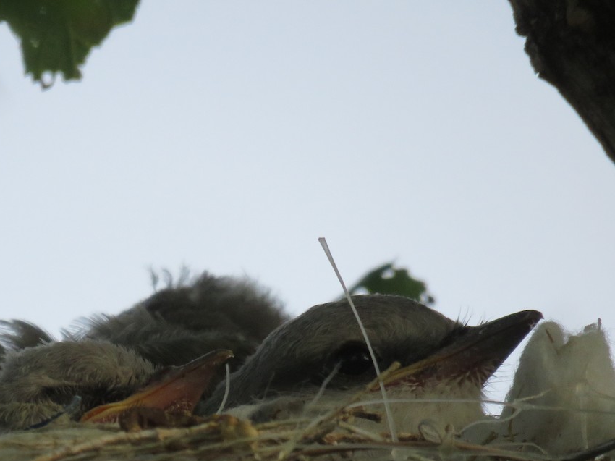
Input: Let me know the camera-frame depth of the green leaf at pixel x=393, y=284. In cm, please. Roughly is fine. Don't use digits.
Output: twenty-six centimetres
